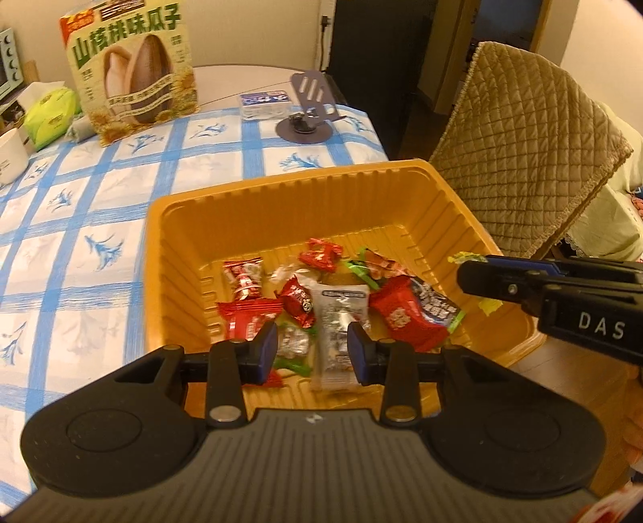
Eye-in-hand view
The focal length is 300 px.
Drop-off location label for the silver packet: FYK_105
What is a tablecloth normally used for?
It is used to cover and protect a table's surface.
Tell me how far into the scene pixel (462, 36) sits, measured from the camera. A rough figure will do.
69 in
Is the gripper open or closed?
It is open.
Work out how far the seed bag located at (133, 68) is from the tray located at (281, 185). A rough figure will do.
14 in
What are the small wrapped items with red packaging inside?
An orange-yellow plastic basket.
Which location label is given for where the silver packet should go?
The silver packet should go to the location labelled FYK_105.
